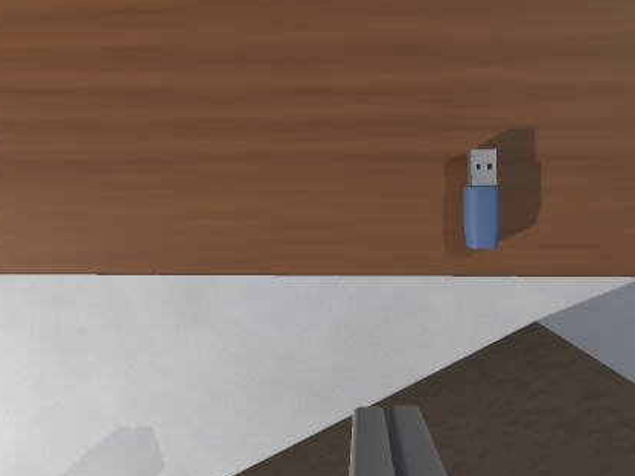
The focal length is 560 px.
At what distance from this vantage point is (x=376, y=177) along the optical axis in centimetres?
18.9

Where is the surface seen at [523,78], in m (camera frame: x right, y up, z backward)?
(0.069, 0.054, -0.185)

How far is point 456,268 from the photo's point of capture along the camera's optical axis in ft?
0.62

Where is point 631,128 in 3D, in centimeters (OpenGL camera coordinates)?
(10.5, 3.7, -18.5)

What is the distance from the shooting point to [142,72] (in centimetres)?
18.8

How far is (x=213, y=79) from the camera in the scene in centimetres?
18.8

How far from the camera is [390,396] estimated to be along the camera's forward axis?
0.19 metres

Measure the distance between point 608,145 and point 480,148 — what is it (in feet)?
0.14

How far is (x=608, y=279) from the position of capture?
18.9 centimetres

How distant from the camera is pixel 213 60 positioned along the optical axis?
0.19 m

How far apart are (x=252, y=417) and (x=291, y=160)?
9.0 centimetres

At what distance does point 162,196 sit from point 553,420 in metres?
0.14

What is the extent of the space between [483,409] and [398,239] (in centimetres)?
6.2

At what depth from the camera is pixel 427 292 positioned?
19.1cm
